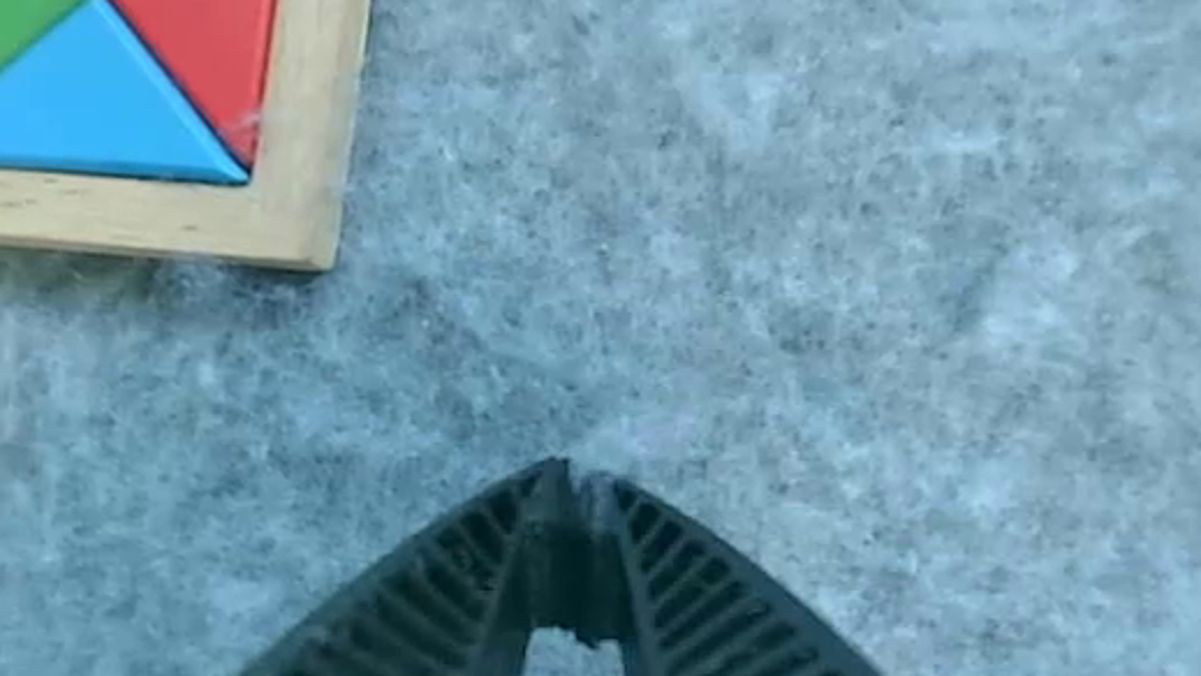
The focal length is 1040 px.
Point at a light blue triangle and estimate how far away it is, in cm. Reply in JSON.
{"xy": [86, 103], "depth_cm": 13.7}
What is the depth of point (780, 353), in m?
0.135
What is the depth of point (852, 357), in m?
0.134
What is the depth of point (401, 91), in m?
0.145
